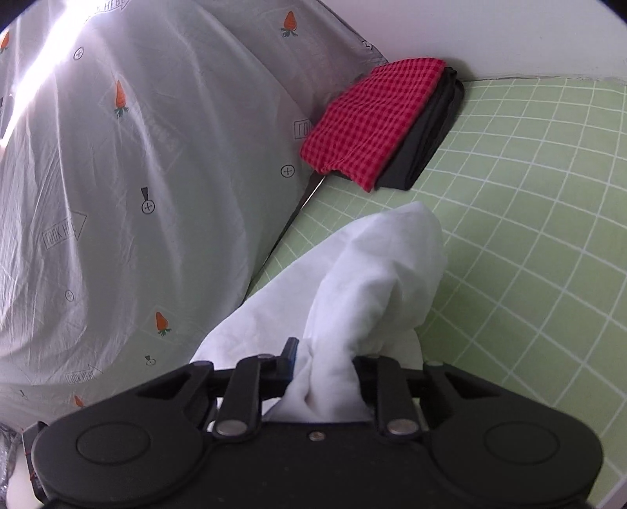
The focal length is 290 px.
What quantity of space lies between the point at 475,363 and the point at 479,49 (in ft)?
1.39

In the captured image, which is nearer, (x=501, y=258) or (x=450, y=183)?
(x=501, y=258)

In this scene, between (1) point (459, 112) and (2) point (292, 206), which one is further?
(2) point (292, 206)

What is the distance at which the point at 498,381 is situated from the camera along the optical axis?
0.582 ft

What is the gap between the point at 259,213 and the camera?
0.58 metres

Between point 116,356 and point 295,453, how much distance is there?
74.4 centimetres

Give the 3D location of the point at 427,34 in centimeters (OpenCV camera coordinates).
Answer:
(17.4, -38.2, 32.8)

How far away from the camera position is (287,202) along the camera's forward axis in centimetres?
60.4

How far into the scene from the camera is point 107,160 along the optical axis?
1.318ft

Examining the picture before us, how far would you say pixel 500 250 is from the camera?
22.6 cm

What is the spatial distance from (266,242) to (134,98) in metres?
0.41

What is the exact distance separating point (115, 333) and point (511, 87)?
89.0cm

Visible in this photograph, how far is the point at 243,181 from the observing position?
20.94 inches

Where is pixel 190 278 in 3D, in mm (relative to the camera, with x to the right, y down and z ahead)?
(-272, 15, 577)

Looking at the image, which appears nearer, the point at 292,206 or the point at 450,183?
the point at 450,183

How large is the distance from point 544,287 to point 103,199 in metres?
0.65

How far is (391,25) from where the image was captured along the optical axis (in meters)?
0.35

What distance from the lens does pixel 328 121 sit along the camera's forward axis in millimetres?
491

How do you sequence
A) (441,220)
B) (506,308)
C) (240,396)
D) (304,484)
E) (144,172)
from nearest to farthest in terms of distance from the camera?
(304,484) → (240,396) → (506,308) → (441,220) → (144,172)

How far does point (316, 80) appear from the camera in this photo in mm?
479

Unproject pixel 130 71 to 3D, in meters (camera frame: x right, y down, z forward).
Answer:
(-0.335, -0.354, 0.342)

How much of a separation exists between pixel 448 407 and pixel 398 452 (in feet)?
0.07

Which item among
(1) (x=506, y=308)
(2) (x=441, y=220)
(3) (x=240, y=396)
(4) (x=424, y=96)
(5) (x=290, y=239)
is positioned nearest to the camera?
(3) (x=240, y=396)
